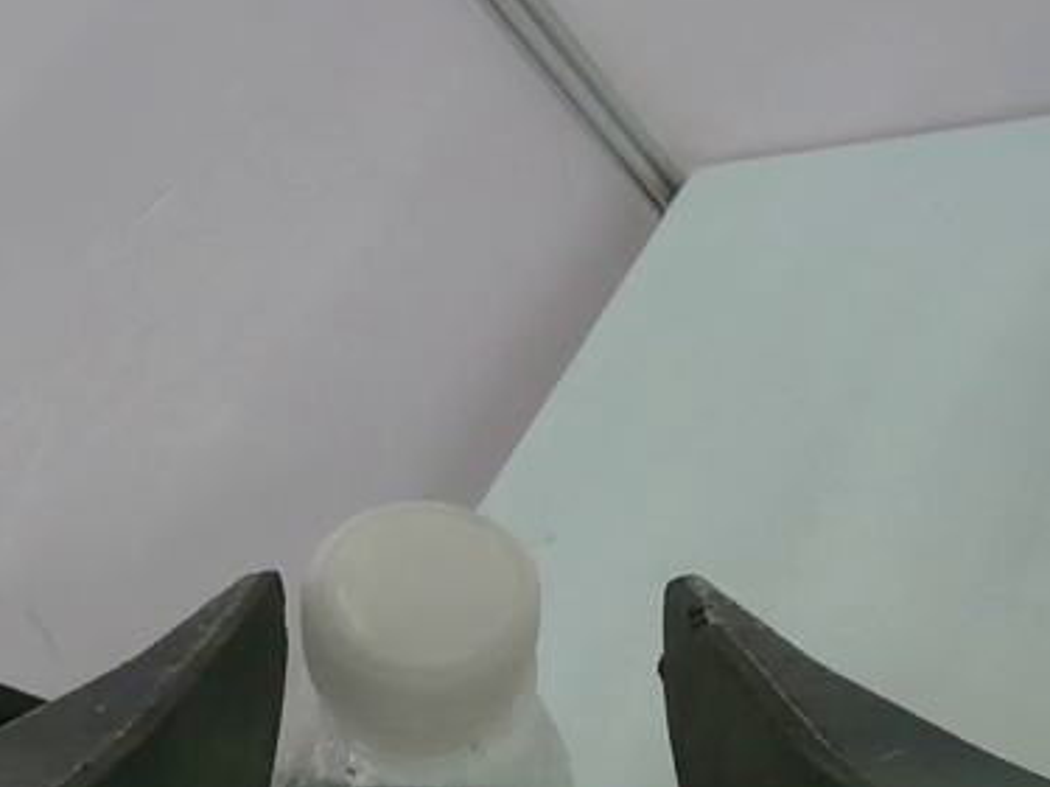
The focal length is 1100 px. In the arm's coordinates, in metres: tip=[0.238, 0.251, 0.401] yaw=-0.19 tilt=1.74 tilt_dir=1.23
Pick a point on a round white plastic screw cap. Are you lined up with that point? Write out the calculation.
Round white plastic screw cap: pixel (421, 592)
Going straight down, the gripper lands at: (498, 623)
Gap right in the image ≈ -0.007 m
Gap up in the image ≈ 0.005 m
Image right, in the arm's axes = (cos(yaw), sin(yaw)) = (cos(-0.19), sin(-0.19)) = (0.982, -0.189)
Image up, in the arm's axes = (-sin(yaw), cos(yaw)) = (0.189, 0.982)
Move = gap right × image right + gap up × image up = -0.007 × (0.982, -0.189) + 0.005 × (0.189, 0.982) = (-0.006, 0.006) m
Target = tip + move = (0.238, 0.251) + (-0.006, 0.006) = (0.232, 0.257) m
Length of the move = √((-0.006)² + 0.006²) = 0.008 m
Lined up (within 0.02 m)? 0.008 < 0.02, so yes
